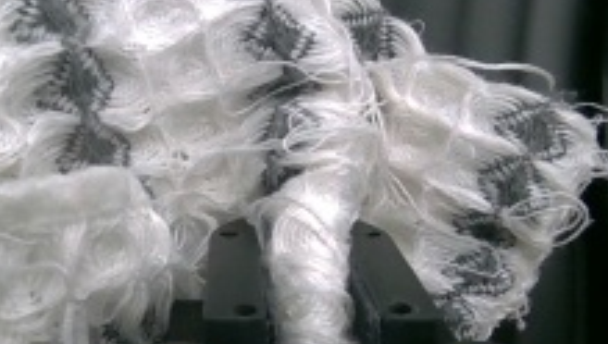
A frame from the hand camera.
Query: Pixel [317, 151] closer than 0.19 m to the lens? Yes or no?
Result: yes
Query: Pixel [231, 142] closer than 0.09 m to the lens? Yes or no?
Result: no
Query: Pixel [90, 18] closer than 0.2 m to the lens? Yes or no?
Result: yes
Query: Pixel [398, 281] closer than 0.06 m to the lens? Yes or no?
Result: no
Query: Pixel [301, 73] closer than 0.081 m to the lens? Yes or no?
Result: no
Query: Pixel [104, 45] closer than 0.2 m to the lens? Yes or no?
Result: yes
